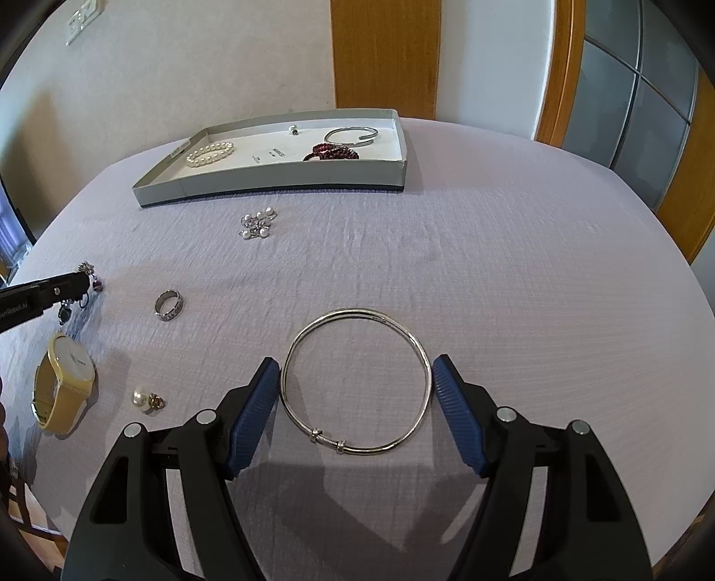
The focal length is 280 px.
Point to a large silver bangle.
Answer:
(358,312)

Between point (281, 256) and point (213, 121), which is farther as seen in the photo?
point (213, 121)

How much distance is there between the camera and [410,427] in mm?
109

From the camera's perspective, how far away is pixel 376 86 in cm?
34.5

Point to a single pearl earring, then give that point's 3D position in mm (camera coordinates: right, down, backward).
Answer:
(141, 397), at (-114, 56, -105)

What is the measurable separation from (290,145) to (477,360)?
12.29 inches

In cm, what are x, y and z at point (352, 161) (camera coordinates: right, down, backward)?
(-0.3, -10.3, -20.1)

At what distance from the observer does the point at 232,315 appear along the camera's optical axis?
14.7 cm

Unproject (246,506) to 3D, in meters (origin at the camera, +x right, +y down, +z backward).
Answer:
(-0.047, 0.093, -0.085)

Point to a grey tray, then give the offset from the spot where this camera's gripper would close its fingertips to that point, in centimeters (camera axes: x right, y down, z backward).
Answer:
(268, 179), offset (-7.7, -13.4, -8.8)

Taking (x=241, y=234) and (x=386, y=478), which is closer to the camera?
(x=386, y=478)

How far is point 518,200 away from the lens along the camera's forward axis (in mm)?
221

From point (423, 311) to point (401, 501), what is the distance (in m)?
0.097

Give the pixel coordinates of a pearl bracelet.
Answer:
(210, 153)

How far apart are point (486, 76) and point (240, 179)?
41.2 centimetres

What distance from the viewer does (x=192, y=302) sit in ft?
0.504

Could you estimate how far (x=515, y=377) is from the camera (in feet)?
0.391

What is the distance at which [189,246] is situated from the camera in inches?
7.40

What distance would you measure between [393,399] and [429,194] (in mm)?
174

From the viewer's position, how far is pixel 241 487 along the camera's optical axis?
0.295ft

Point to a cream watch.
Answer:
[67, 385]

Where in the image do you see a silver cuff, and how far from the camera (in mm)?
[351, 134], 317 mm

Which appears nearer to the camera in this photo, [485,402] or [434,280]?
[485,402]
